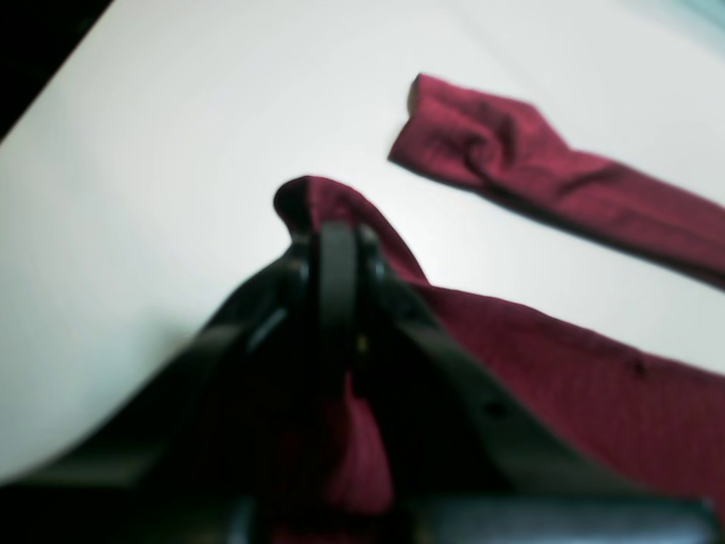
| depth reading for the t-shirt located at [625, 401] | 23 cm |
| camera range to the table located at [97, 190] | 20 cm |
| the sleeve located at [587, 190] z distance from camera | 28 cm |
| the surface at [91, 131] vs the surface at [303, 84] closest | the surface at [91, 131] |
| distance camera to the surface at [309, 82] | 26 cm |
